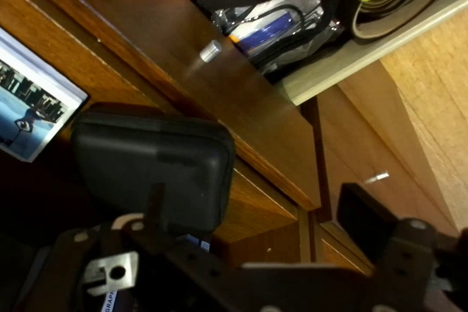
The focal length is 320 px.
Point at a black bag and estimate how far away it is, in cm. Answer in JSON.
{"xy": [143, 151], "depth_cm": 23.1}
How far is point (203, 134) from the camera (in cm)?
22.8
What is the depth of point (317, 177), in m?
0.342
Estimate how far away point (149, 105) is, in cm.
25.2
